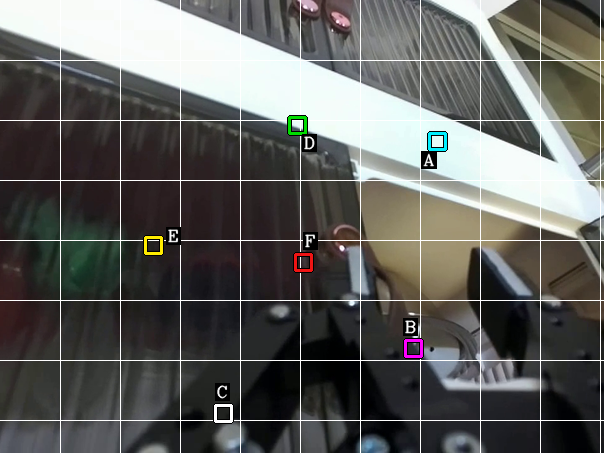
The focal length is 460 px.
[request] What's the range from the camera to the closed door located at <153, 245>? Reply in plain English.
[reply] From the lens, the closed door located at <153, 245> is about 16.4 centimeters away.
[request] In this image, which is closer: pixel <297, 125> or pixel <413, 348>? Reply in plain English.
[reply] Out of pixel <297, 125> and pixel <413, 348>, closest to the camera is pixel <413, 348>.
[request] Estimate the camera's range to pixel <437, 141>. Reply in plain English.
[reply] Relative to the camera, pixel <437, 141> sits at a depth of 25.7 centimeters.
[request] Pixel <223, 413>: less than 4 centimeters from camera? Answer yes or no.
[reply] No
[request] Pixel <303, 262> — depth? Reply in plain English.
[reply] Pixel <303, 262> appears at a camera distance of 18.3 centimeters.
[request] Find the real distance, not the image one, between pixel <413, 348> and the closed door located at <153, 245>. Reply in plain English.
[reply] Measured point to point, pixel <413, 348> and the closed door located at <153, 245> are 10.1 centimeters apart.
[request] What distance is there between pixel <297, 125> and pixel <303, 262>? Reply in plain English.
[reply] Pixel <303, 262> lies at a distance from pixel <297, 125> of about 7.1 centimeters.
